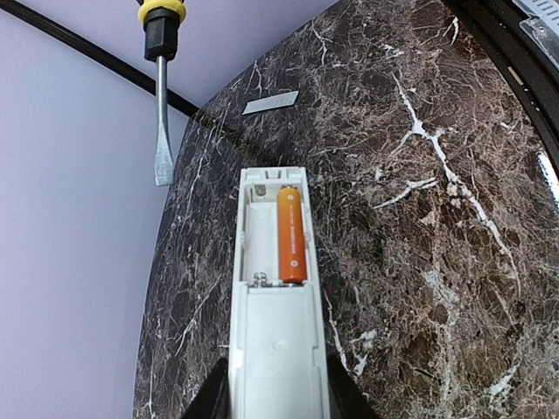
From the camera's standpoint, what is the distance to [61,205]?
21.18 inches

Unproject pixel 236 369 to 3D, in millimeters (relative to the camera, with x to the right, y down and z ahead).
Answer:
(-12, 46, 78)

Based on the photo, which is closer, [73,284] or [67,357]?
[67,357]

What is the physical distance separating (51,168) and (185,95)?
47.4 cm

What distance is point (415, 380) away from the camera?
197 mm

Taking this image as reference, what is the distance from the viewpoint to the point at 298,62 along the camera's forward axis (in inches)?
20.32

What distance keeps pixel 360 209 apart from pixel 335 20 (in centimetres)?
40.9

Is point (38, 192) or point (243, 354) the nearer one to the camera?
point (243, 354)

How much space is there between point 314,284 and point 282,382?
34 millimetres

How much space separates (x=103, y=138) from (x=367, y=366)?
74.9 centimetres

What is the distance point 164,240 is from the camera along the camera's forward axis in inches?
24.68

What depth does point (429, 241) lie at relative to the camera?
0.238 meters

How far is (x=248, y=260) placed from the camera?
0.107 metres

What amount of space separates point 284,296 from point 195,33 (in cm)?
78.3

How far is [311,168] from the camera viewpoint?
382 mm

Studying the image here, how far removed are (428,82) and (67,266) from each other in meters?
0.703

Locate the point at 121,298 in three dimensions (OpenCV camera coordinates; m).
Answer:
(-0.348, 0.197, 0.579)

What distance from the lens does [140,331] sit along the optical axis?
58.5 centimetres

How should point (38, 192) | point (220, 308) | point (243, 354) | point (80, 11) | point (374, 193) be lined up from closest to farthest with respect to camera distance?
point (243, 354)
point (374, 193)
point (220, 308)
point (38, 192)
point (80, 11)

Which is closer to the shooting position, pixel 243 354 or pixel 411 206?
pixel 243 354

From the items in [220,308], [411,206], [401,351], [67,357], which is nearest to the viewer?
[401,351]

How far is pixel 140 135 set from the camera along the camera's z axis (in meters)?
0.747

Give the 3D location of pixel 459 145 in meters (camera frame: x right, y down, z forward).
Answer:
(0.172, -0.061, 0.247)
